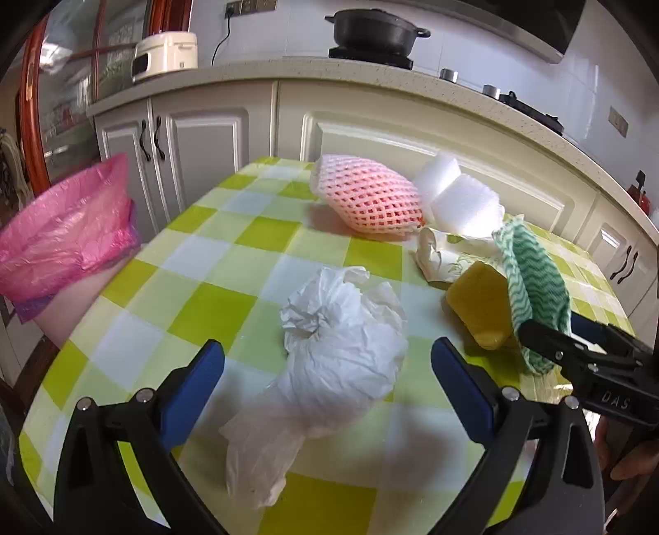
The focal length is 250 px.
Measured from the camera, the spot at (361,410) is 0.099 metres away.
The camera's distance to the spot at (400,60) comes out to 0.438 metres.
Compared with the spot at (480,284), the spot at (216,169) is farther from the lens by 0.362 metres.
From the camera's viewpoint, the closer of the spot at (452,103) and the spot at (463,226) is the spot at (463,226).
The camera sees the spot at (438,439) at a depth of 0.123 metres.
